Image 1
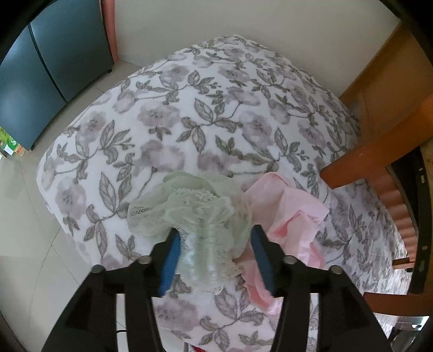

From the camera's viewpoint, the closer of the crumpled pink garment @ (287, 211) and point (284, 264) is point (284, 264).
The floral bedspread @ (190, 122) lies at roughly 24.4 cm from the camera.
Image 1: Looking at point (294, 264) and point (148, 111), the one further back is point (148, 111).
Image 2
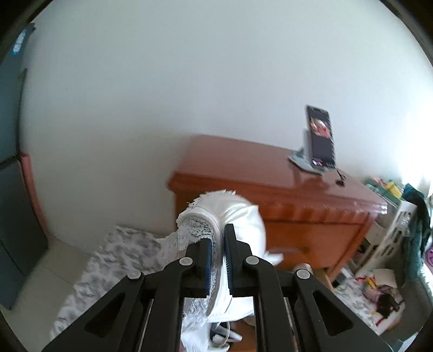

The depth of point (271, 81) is 49.0 cm.
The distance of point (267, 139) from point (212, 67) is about 33.7 cm.
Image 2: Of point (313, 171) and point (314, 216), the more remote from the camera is point (313, 171).
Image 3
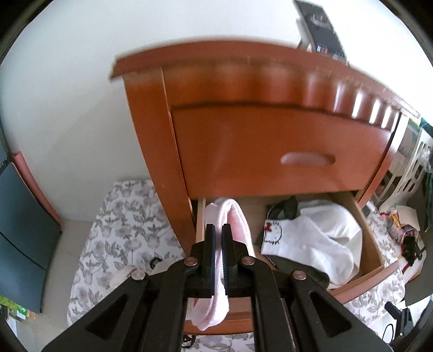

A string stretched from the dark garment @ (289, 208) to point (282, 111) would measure 21.5 cm.
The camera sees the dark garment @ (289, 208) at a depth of 31.8 cm.
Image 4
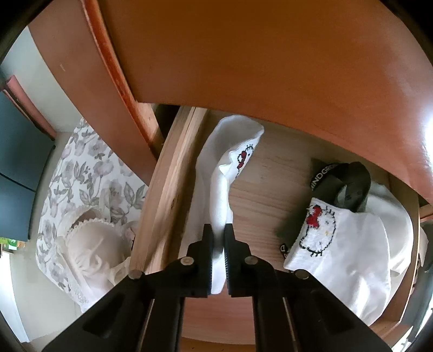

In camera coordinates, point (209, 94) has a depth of 6.2 cm.
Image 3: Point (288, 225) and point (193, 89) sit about 27.7 cm from each other.
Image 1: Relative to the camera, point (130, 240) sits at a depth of 18.0 cm.
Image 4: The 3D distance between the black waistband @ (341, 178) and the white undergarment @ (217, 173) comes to 13.3 cm.
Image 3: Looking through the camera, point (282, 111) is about 16.6 cm away.
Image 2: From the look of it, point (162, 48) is 43.5 cm from the camera.
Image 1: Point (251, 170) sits 23.5 cm from the camera.
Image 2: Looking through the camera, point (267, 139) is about 58.3 cm away.
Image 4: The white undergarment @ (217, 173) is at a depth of 12.4 cm.
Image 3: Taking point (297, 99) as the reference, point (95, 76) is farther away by 23.0 cm.
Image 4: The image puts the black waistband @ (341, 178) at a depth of 14.0 cm.
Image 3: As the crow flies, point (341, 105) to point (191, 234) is 34.6 cm.
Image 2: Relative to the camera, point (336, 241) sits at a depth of 30.0 cm.
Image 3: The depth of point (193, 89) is 14.6 cm.
